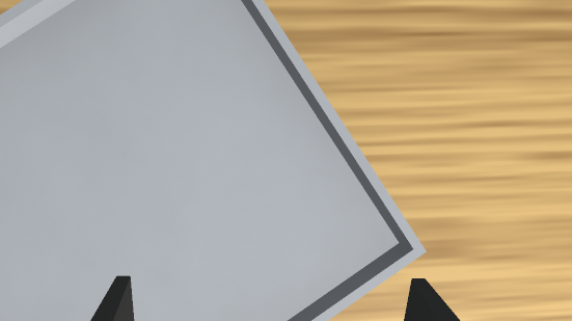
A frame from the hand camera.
Operator: teleop check: sideways distance from claw to the tray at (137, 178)? Give it in centimetres. Positive means right.
Robot: -5.7
Operator: up/down in my cam frame to face the tray
Robot: up
Operator: Teleop check — nudging the hand 2.2cm forward, would it still be short of the tray?
Robot: yep
